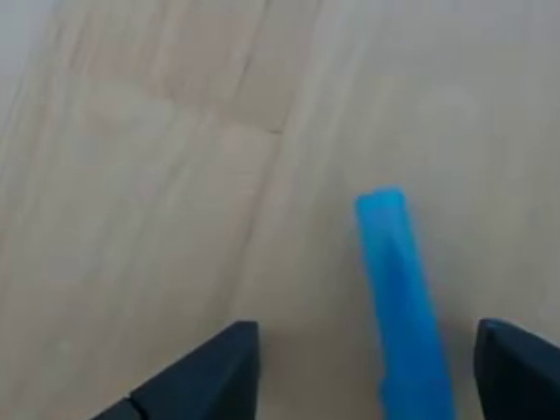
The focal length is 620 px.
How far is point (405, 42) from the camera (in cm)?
11.6
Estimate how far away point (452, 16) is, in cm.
11.7
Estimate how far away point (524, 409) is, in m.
0.085
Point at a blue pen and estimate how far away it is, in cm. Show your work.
Location: (403, 339)
Opposite edges: (382, 390), (451, 378)
Apparent size = √((451 - 382)² + (390 - 378)²) = 70 px
Actual size ≈ 1.2 cm
Depth = focal length × actual size / apparent size = 620 × 1.2 / 70 = 10.6 cm
